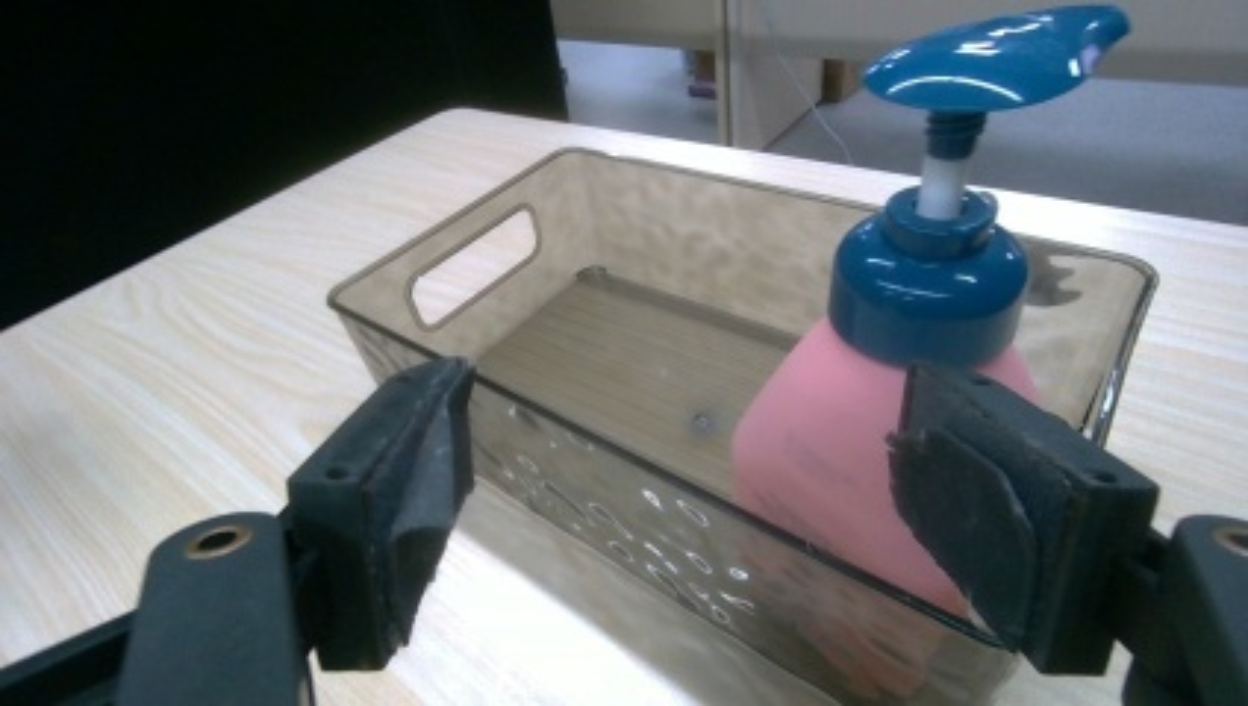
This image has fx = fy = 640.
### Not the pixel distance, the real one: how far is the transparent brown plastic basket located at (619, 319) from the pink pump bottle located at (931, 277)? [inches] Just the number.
9.1

